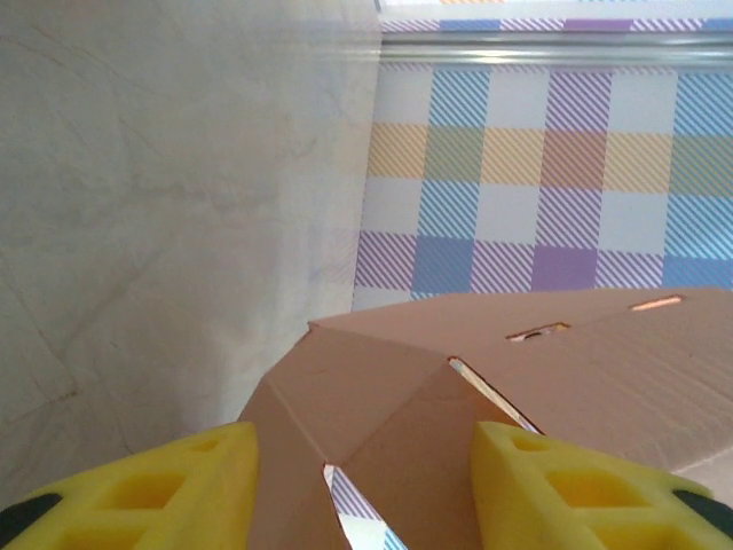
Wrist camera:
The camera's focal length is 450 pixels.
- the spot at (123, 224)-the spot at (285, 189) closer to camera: The spot at (123, 224).
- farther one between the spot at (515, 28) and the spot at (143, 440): The spot at (515, 28).
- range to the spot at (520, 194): 682 mm.
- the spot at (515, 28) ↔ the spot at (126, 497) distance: 763 mm.
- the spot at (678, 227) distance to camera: 641 mm.
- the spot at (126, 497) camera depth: 70 mm.
